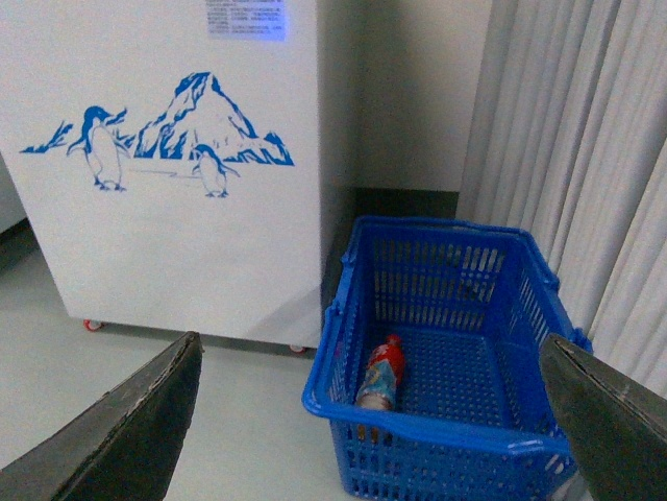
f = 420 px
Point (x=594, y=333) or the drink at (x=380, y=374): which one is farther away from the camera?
the drink at (x=380, y=374)
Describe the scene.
A blue crate stands on a pale grey floor with a red-topped, bottle-like item inside. To its left is a large white panel with a blue drawing of penguins and icy mountains, and a light curtain hangs on the right. Dark gripper fingers show at both lower edges.
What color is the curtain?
White or light grey.
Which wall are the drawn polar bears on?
They're penguins, on a white panel.
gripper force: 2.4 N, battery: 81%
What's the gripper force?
The gripper force is 2.4 N.
